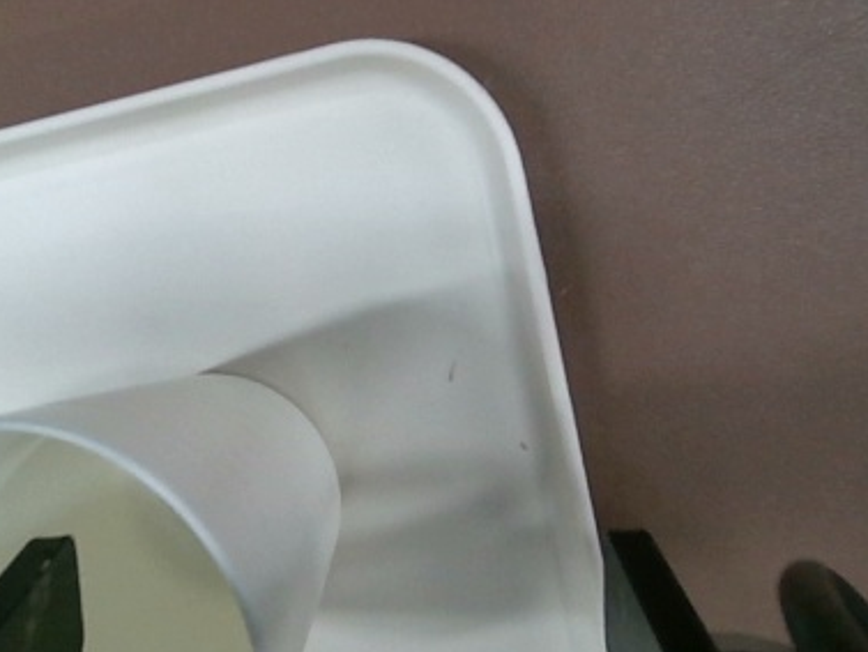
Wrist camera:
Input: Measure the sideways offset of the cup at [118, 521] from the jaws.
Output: 5 cm left
